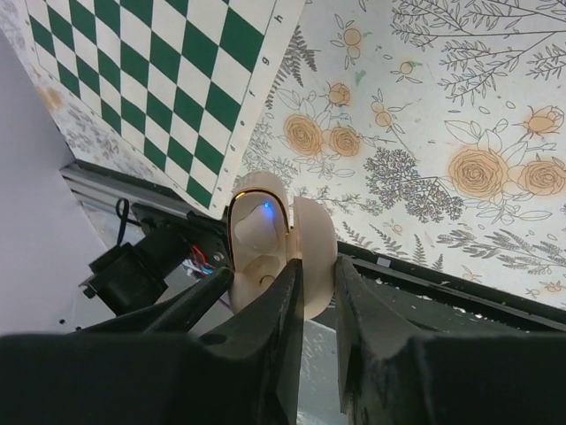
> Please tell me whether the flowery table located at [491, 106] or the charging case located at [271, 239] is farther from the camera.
The flowery table
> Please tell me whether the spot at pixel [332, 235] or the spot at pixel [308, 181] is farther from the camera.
The spot at pixel [308, 181]
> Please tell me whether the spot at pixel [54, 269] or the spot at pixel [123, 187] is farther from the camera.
The spot at pixel [54, 269]
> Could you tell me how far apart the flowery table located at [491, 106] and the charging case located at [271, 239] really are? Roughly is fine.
Approximately 17 cm
